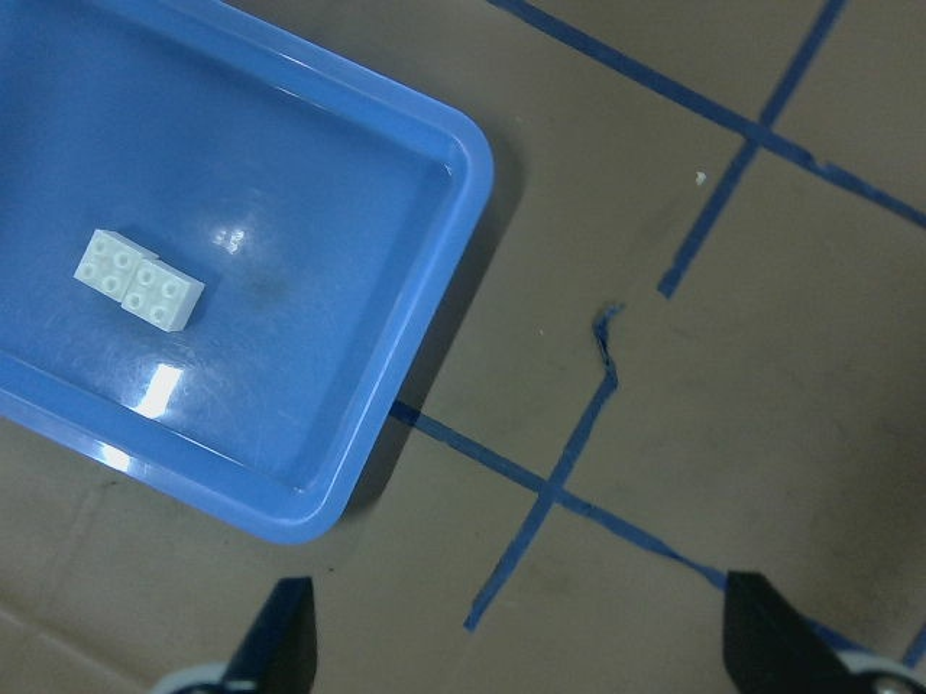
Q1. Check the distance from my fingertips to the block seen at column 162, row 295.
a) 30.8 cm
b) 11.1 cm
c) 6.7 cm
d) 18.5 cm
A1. a)

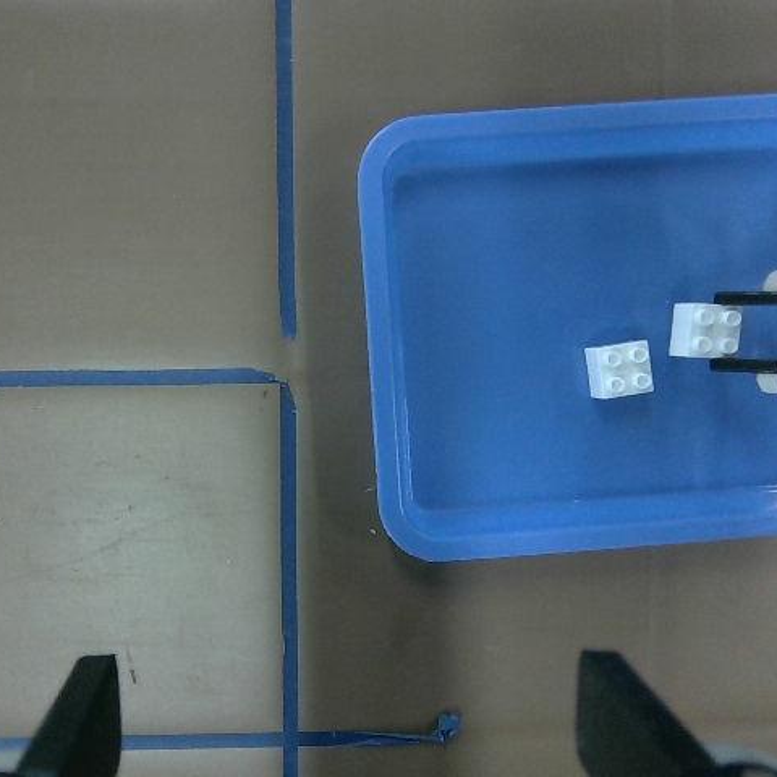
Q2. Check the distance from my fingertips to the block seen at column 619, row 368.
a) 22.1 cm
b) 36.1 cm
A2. b)

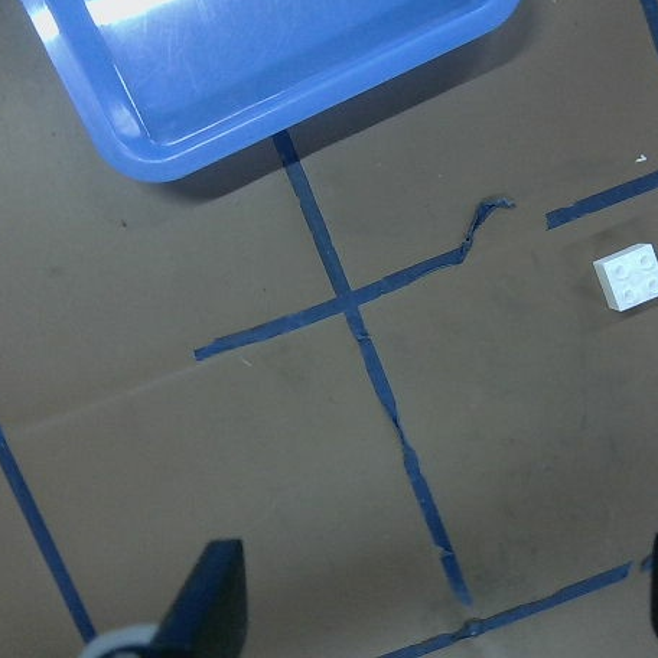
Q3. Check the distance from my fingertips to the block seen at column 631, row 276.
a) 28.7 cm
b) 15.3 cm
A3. a)

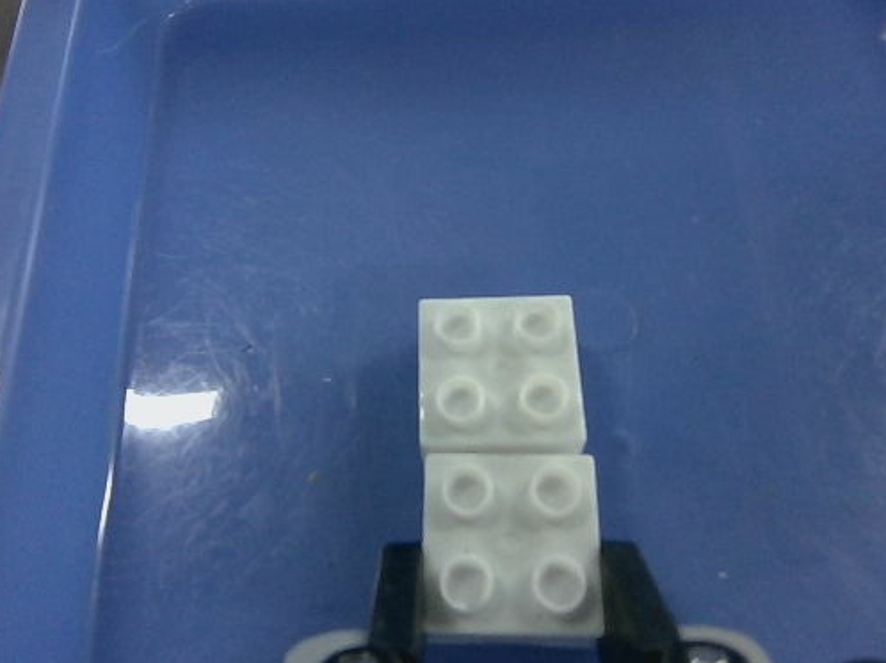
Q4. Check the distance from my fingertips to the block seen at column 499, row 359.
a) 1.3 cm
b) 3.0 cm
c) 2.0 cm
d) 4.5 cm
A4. d)

